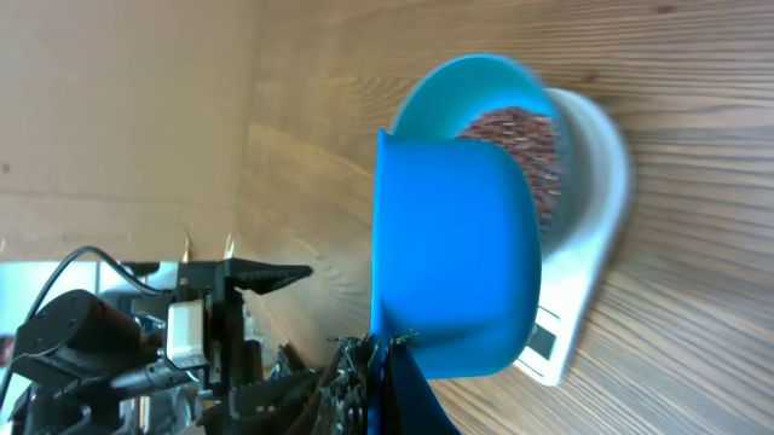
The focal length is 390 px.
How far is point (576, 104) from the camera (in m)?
0.278
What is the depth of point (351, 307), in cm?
56.3
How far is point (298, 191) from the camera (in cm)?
71.7
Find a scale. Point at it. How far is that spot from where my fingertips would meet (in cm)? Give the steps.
Where the fingertips would meet: at (383, 359), depth ≈ 9.5 cm
Scale: at (600, 179), depth ≈ 25.3 cm
Ahead = object depth − fingertip depth = 25.3 − 9.5 = 15.8 cm
Right of the fingertips ≈ 14.1 cm
Down from the fingertips ≈ -5.8 cm
Total distance = √(ahead² + right² + down²) = √(15.8² + 14.1² + (-5.8)²) = 22.0 cm
